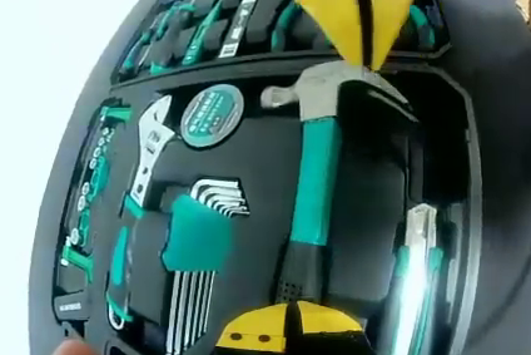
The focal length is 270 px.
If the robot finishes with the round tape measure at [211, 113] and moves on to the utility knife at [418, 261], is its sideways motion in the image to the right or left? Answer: right
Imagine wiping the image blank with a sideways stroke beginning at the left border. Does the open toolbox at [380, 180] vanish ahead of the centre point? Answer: no
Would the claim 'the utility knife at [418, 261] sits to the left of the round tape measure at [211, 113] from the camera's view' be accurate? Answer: no
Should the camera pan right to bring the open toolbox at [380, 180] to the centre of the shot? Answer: yes
